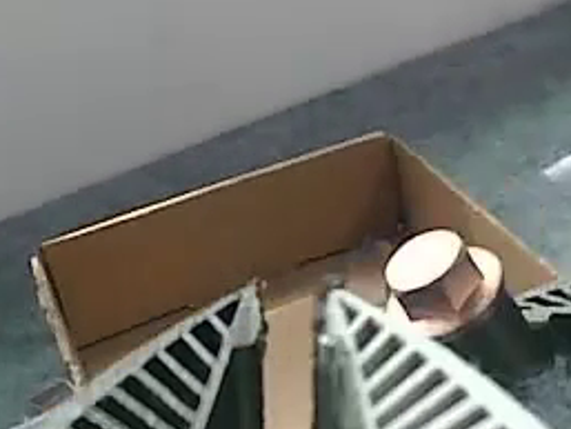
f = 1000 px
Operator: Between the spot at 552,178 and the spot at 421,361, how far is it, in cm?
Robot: 37.8 cm
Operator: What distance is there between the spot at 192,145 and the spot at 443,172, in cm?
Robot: 14.7 cm
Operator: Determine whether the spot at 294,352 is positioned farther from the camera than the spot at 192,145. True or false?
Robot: False
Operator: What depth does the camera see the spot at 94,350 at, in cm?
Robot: 41.2 cm
